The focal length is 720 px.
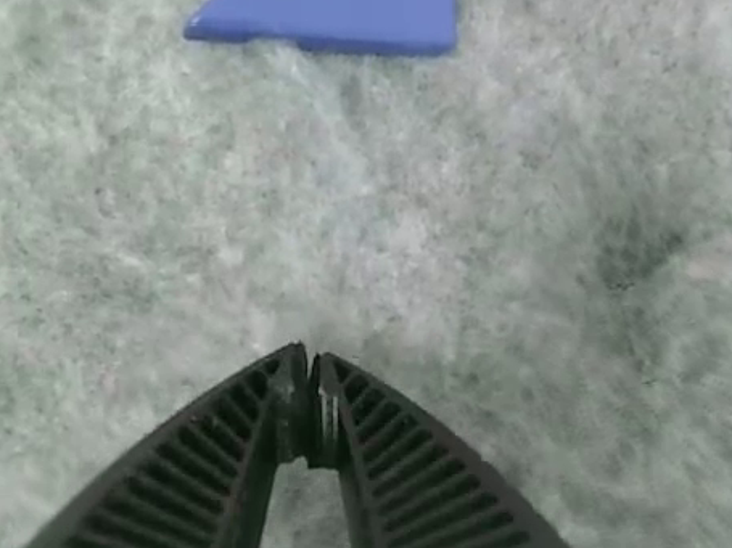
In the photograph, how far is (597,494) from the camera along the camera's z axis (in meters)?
0.144

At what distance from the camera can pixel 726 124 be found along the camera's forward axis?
0.152 meters

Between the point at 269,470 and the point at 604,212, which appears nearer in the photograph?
the point at 269,470

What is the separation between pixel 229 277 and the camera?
5.20 inches

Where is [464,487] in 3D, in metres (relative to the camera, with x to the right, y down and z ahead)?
(0.013, 0.028, 0.095)

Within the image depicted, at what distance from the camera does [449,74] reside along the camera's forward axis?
0.141 metres

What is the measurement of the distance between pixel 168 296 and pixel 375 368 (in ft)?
0.132

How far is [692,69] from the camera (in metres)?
0.151

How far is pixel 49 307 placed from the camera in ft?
0.415

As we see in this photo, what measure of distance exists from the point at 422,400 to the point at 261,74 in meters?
0.068

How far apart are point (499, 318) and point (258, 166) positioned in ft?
0.180

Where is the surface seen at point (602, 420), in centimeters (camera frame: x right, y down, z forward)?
(4.7, 2.9, 14.5)

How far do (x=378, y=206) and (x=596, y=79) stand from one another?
5.3 centimetres

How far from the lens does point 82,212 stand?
0.419 ft

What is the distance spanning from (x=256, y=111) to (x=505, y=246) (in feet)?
0.179

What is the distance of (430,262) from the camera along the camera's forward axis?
0.457ft

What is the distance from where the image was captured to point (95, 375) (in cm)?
12.8

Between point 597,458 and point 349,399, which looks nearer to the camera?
point 349,399

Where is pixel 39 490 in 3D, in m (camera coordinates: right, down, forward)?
(-0.056, 0.037, 0.126)

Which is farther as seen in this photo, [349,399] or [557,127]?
[557,127]
